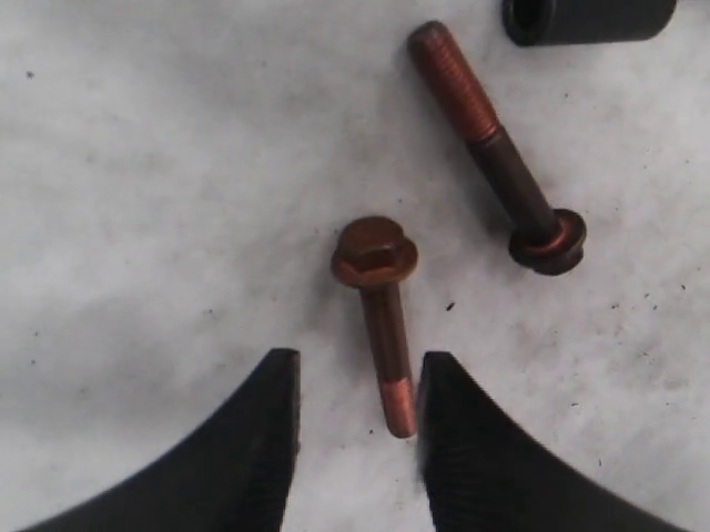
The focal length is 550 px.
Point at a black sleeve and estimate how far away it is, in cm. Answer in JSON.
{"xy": [589, 17], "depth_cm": 11.7}
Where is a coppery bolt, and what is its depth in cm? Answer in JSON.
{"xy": [377, 309], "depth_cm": 13.9}
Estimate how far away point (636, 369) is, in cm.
20.9
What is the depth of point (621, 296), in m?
0.187
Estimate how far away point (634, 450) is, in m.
0.233
